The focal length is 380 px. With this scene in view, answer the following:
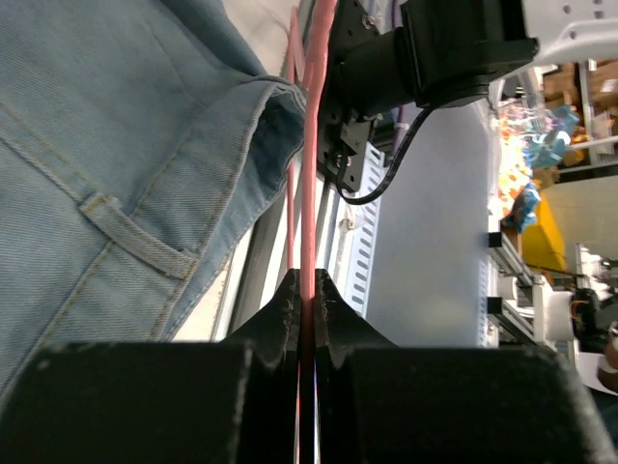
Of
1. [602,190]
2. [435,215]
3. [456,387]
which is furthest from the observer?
[602,190]

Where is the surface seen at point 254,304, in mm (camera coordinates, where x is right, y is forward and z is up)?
(-33, 241, -49)

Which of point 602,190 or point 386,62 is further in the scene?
point 602,190

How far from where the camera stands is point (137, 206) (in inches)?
7.11

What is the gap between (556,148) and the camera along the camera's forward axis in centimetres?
207.7

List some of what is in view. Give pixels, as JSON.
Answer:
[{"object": "pink hanger", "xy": [311, 164]}]

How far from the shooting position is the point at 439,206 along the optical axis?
50.8 cm

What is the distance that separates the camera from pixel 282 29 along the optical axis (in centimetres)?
29.9

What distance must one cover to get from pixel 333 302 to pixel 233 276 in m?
0.140

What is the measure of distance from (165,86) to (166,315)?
0.397 ft

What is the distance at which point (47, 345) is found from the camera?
145mm

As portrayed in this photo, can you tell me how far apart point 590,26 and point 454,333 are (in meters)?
0.387

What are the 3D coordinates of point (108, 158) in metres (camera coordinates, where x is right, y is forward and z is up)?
(-0.091, 0.175, 0.032)

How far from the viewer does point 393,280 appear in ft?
1.271

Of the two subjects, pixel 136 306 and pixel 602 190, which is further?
pixel 602 190

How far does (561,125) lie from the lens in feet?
6.970

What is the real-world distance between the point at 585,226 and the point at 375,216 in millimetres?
4541

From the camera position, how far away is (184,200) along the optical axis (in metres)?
0.185
